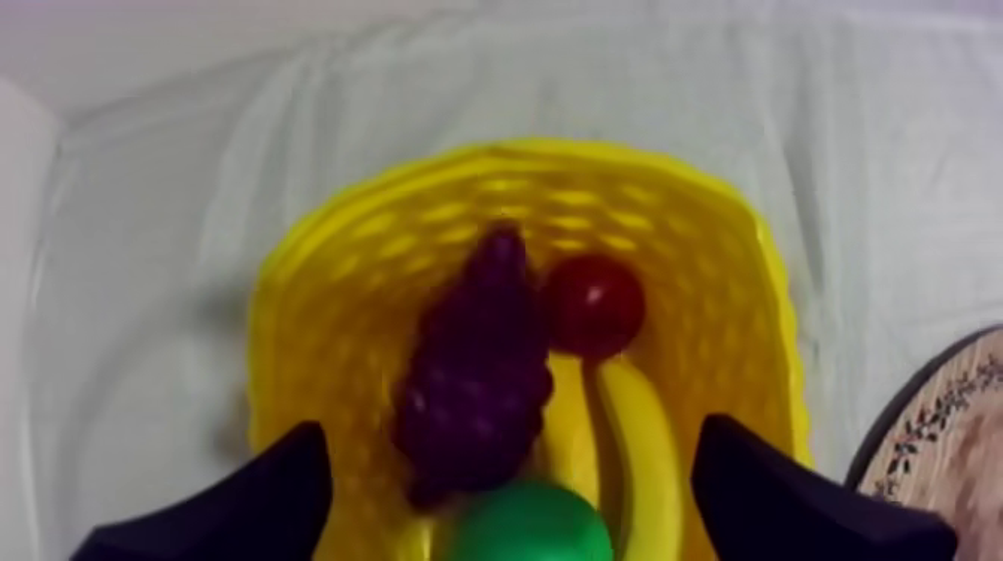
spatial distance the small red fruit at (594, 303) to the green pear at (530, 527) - 4.2 inches
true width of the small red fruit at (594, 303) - 1.8 inches
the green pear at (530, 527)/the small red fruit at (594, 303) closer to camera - The green pear
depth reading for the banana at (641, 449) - 10.1 inches
